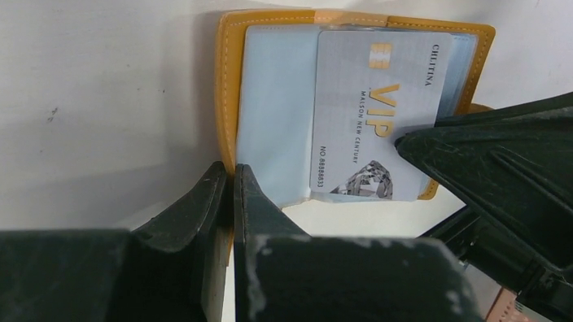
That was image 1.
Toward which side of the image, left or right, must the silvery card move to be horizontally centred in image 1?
Left
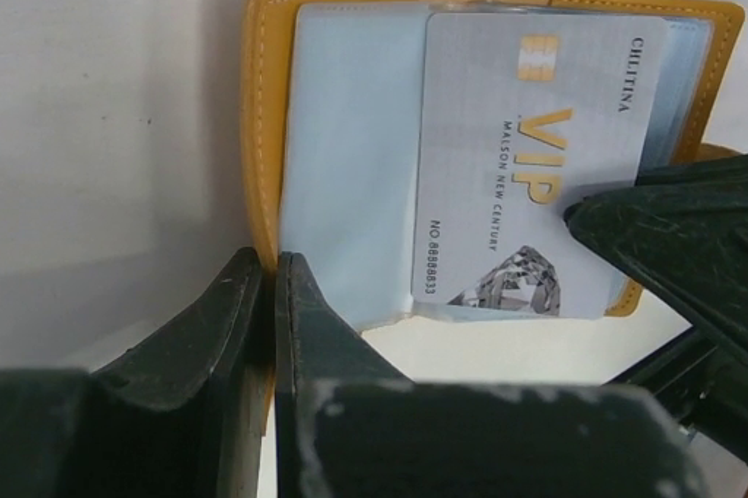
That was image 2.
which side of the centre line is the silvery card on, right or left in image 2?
Right
